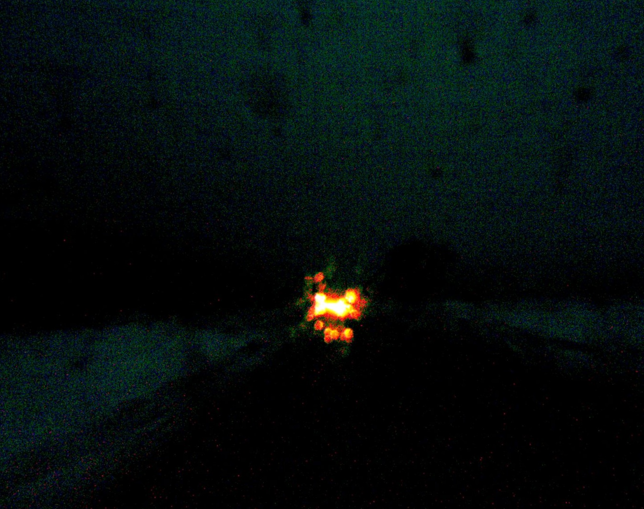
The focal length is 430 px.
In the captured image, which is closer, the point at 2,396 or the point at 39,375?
the point at 2,396

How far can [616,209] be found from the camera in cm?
709

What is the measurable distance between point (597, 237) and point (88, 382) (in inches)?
518

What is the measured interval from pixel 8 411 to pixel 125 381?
3811 millimetres

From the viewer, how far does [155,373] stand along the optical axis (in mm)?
13854

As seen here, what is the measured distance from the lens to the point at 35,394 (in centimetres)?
1080

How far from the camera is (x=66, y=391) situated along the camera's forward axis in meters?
11.1

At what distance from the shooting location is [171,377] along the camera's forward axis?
12498 mm

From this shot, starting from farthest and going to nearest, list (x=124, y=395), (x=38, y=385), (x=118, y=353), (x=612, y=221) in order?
(x=118, y=353)
(x=38, y=385)
(x=124, y=395)
(x=612, y=221)

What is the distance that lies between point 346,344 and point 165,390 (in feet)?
26.1

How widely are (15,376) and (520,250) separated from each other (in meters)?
19.2

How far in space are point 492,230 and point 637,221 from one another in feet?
38.1

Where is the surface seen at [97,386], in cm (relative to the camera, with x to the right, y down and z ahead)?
(-613, 367, 1188)

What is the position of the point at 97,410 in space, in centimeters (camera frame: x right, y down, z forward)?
(-435, 308, 836)

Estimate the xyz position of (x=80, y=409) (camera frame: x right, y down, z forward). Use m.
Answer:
(-4.86, 3.17, 8.72)

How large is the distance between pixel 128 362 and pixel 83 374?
2.83 meters

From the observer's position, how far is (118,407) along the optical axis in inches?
334

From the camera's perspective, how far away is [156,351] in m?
20.3

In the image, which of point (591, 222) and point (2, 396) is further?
point (2, 396)

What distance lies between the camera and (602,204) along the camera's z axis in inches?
283

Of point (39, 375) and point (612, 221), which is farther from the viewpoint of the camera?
point (39, 375)

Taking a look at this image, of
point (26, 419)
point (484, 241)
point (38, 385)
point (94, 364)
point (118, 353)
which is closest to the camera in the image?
point (26, 419)

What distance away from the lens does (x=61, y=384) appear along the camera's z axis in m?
12.1
